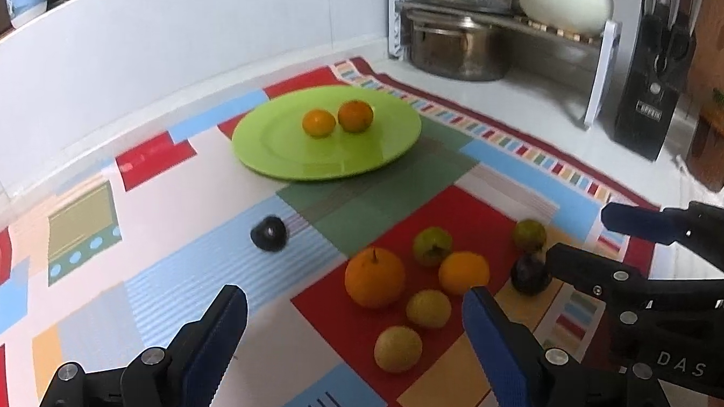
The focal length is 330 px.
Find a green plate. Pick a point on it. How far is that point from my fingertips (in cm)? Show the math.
Where the fingertips would meet: at (354, 288), depth ~ 13.1 cm
Green plate: at (272, 147), depth ~ 36.6 cm
Ahead = object depth - fingertip depth = 36.6 - 13.1 = 23.5 cm
Right of the fingertips ~ -9.3 cm
Down from the fingertips ~ -9.7 cm
Straight-line distance = sqrt(ahead**2 + right**2 + down**2) = sqrt(23.5**2 + (-9.3)**2 + (-9.7)**2) = 27.1 cm
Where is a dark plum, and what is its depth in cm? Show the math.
Pixel: (268, 234)
Opposite edges: (256, 247), (284, 224)
Size in the image = sqrt((284 - 256)**2 + (247 - 224)**2) = 36 px
Physical size ~ 2.9 cm
Distance = focal length * physical size / size in the image = 330 * 2.9 / 36 = 26.6 cm
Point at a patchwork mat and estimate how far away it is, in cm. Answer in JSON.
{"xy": [90, 322], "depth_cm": 19.8}
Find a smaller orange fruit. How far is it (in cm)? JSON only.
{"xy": [463, 273], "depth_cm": 20.2}
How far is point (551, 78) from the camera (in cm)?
55.9
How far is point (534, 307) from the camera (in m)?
0.203
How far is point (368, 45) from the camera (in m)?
0.574
